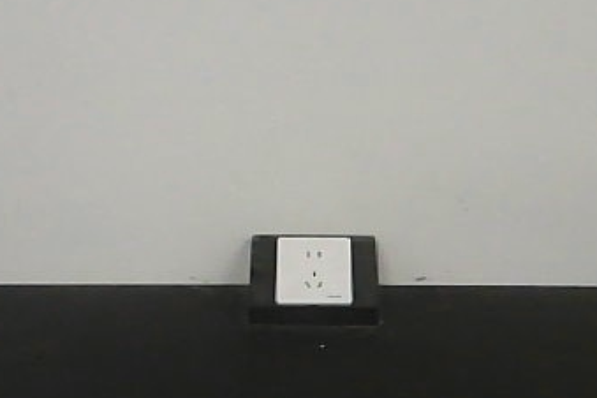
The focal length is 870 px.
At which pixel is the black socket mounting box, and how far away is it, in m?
(294, 280), 0.972 m
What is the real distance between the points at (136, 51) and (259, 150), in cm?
17.3
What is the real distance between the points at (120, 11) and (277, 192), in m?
0.26
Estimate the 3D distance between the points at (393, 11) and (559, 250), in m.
0.35
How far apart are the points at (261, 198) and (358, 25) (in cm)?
22.6
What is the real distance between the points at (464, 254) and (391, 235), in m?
0.09
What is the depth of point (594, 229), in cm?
102.6
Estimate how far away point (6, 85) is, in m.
0.95
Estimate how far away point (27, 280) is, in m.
1.05
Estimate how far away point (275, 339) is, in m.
0.95
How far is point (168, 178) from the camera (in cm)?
99.7
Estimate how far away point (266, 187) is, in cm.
100.2
